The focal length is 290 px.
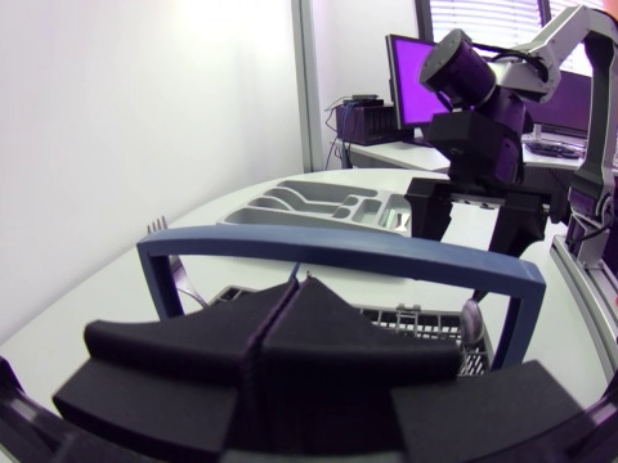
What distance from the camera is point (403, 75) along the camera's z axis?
111.2cm

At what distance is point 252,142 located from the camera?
1.06 meters

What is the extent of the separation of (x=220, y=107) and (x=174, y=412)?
970 mm

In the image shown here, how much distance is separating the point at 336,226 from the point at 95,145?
53.9cm

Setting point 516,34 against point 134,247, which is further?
point 516,34

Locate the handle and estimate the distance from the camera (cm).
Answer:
[339, 251], 11.1 cm

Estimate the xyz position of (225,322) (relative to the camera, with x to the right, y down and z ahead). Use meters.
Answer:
(-0.018, 0.020, 0.059)

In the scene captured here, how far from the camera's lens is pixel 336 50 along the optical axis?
1.93 meters

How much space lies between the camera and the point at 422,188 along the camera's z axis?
0.876ft

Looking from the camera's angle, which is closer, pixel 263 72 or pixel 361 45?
pixel 263 72

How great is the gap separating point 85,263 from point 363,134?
1272 mm

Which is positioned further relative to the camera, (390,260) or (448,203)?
(448,203)

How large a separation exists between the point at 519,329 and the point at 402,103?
1265 millimetres

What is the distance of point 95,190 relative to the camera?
50.5cm

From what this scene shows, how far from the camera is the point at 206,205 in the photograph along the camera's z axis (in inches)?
32.26

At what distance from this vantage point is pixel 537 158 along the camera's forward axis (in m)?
1.07

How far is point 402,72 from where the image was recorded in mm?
1104

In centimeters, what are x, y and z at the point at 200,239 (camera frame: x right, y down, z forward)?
(-5.2, 0.5, 13.3)
